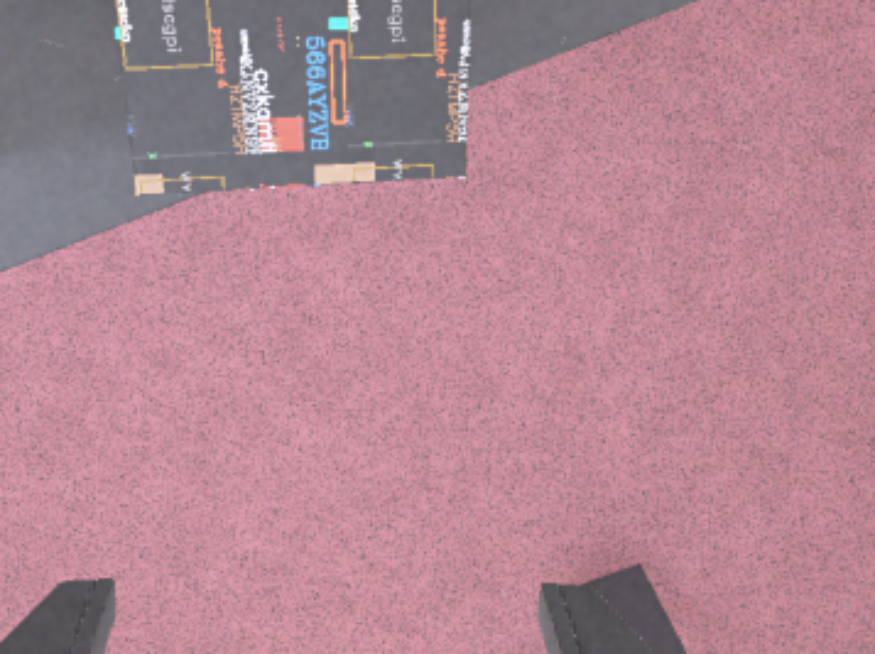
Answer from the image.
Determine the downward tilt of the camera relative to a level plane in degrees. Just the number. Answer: 60
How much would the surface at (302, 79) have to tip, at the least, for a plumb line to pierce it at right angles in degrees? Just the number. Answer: 0
